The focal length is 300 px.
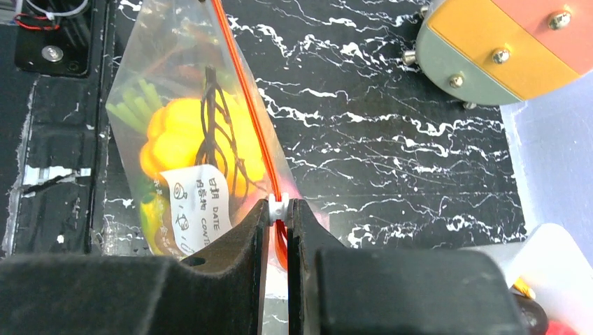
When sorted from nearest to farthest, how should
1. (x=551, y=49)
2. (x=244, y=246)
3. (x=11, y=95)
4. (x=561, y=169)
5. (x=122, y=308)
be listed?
(x=122, y=308) < (x=244, y=246) < (x=11, y=95) < (x=551, y=49) < (x=561, y=169)

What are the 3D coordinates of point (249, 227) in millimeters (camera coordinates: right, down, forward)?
(-16, 19, 101)

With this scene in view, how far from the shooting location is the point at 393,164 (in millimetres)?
493

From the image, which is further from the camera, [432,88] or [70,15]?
[432,88]

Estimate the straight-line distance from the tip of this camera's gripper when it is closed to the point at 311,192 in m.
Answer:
0.28

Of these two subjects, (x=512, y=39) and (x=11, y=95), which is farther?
(x=512, y=39)

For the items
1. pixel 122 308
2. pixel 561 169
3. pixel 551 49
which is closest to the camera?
pixel 122 308

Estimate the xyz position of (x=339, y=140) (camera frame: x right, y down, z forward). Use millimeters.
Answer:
(65, -46, 466)

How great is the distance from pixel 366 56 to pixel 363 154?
0.18 metres

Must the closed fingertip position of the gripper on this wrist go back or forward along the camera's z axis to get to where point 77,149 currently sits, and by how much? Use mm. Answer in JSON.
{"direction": "forward", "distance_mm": 193}

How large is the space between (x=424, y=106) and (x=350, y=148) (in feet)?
0.60

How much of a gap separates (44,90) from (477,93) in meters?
0.63

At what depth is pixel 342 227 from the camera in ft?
1.43

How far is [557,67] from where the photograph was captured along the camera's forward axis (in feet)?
1.40

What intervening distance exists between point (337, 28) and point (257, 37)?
146mm

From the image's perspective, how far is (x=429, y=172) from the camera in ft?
1.69

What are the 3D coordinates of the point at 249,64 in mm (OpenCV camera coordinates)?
(-69, -155, 441)

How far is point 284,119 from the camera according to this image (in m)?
0.44

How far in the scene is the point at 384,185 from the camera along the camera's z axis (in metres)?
0.48

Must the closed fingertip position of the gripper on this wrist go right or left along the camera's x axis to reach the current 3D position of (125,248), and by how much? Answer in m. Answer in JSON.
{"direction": "left", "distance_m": 0.183}

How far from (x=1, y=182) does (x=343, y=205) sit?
0.40 meters

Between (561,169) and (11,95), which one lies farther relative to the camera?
(561,169)

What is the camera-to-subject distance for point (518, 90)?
1.573 ft

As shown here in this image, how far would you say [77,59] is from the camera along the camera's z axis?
35.7 cm

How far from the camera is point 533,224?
1.904 ft

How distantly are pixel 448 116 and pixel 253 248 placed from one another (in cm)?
57.7

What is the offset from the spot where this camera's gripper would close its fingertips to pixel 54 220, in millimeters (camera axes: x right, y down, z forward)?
(-251, 36, 170)
